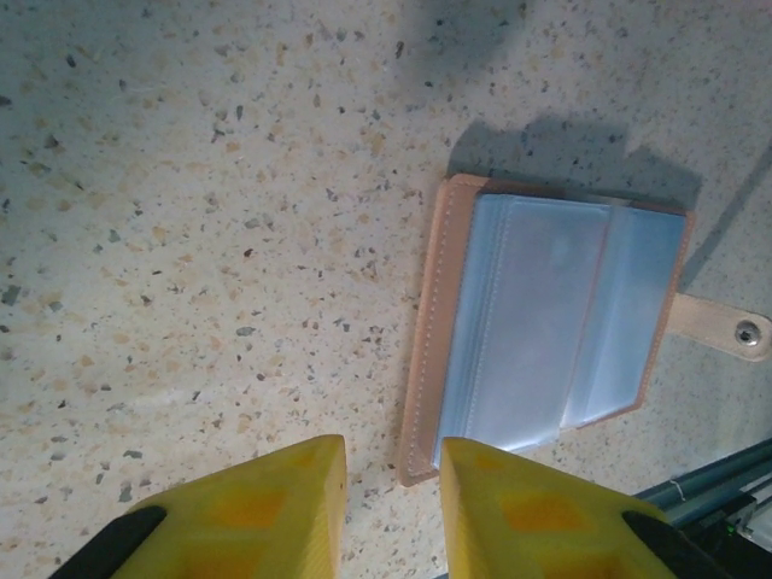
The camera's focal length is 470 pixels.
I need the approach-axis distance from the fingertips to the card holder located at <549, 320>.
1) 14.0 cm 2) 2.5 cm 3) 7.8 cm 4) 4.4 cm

3

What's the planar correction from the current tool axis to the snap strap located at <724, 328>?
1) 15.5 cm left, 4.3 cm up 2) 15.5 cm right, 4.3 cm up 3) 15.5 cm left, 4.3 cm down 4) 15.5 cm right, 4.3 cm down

4

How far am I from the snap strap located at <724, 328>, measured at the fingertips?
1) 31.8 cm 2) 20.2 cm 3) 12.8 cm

2

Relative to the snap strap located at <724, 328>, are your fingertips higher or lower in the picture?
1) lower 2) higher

1

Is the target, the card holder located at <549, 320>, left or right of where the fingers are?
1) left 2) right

2

